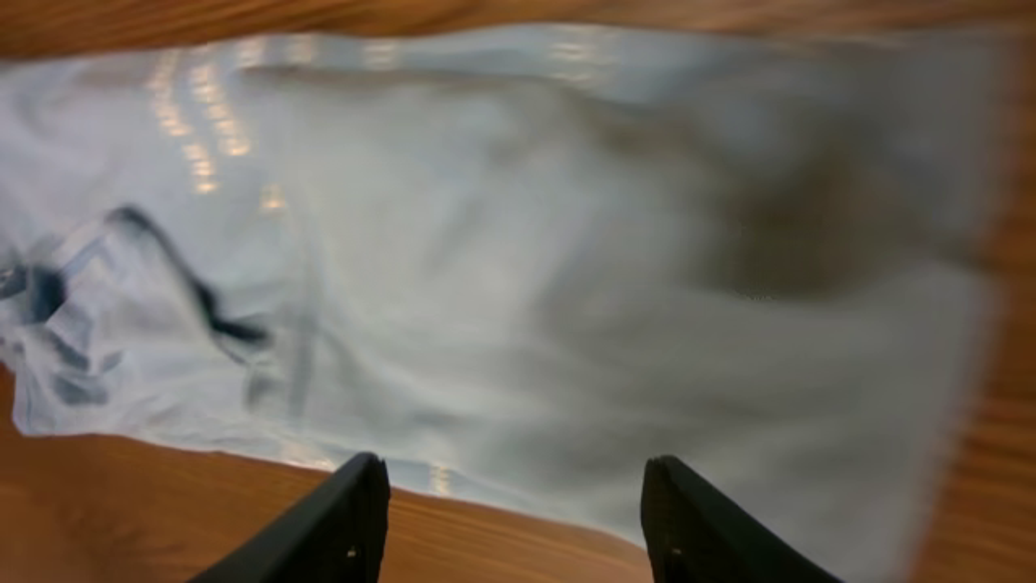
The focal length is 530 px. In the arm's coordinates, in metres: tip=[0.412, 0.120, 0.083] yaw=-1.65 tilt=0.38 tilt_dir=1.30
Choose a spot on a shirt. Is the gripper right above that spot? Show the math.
Shirt: pixel (565, 243)
Spot straight below the gripper: (613, 306)
Error right in the image ≈ -0.018 m
Error up in the image ≈ 0.020 m
Image right, in the arm's axes = (cos(yaw), sin(yaw)) = (cos(-1.65), sin(-1.65)) = (-0.079, -0.997)
Image up, in the arm's axes = (-sin(yaw), cos(yaw)) = (0.997, -0.079)
Move = error right × image right + error up × image up = -0.018 × (-0.079, -0.997) + 0.020 × (0.997, -0.079) = (0.021, 0.016) m
Target = tip + move = (0.412, 0.120) + (0.021, 0.016) = (0.433, 0.136) m
Distance to move = √(0.021² + 0.016²) = 0.026 m
Lined up (within 0.02 m)? 0.026 ≥ 0.02, so no
